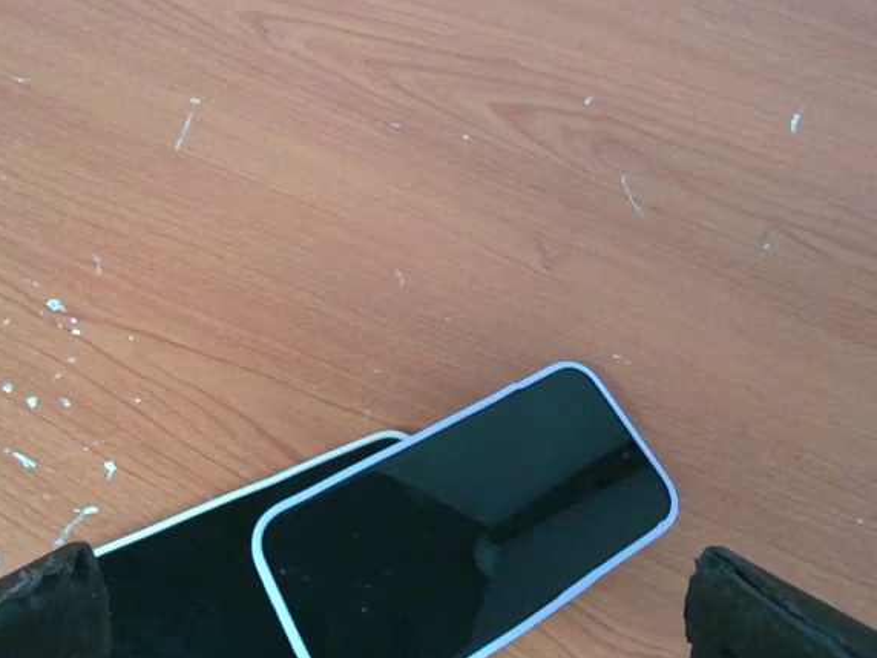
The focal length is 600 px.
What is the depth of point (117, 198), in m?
0.280
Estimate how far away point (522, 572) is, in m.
0.206
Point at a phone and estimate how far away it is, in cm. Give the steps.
Position in the image: (466, 531)
Endpoints: (292, 640), (626, 417)
Size in the image = √((626 − 292)² + (640 − 417)²) = 402 px
Physical size ≈ 14.9 cm
Depth = focal length × physical size / size in the image = 600 × 14.9 / 402 = 22.2 cm
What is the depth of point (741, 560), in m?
0.085
